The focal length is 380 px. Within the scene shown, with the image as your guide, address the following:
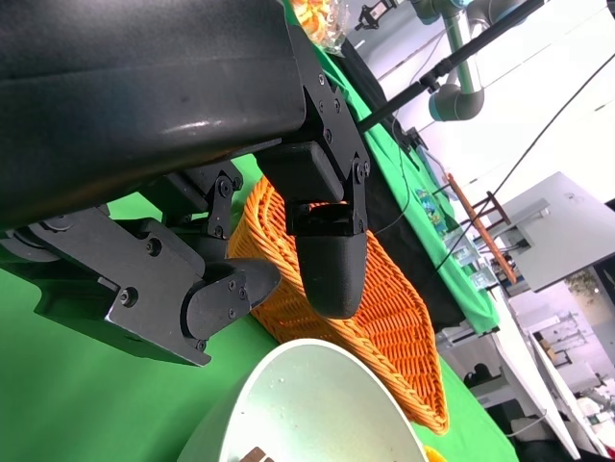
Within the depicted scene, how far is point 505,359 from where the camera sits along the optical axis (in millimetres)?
1188

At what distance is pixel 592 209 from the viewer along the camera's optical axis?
1.323 m

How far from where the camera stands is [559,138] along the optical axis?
5.878 ft

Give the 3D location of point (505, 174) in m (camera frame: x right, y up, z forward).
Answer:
(0.975, 0.290, 1.907)

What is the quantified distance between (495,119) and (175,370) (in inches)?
76.47

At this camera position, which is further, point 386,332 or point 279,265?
point 386,332

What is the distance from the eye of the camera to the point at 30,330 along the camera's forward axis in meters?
0.198

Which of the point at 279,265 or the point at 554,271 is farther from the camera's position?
the point at 554,271

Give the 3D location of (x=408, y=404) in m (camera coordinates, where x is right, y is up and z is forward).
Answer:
(0.080, -0.145, 0.316)

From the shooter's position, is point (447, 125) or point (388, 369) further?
point (447, 125)

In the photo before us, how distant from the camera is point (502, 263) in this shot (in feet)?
3.429

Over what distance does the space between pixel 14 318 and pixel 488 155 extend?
2020mm

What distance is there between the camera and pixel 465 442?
23.96 inches

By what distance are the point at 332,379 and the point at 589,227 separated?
136.2 centimetres

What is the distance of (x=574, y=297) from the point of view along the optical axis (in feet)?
22.548

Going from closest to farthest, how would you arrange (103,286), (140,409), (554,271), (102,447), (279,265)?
(103,286) → (102,447) → (140,409) → (279,265) → (554,271)

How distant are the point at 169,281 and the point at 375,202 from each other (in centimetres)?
82.7

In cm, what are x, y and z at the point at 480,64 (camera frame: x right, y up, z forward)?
(76.5, 76.5, 171.5)

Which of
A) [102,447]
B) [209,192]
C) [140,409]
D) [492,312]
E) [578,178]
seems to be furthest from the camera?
[578,178]

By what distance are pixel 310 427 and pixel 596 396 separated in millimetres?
3012

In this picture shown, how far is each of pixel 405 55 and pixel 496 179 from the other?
0.785 meters

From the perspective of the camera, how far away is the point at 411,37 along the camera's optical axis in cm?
160.8

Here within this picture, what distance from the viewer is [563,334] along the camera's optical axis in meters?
7.155
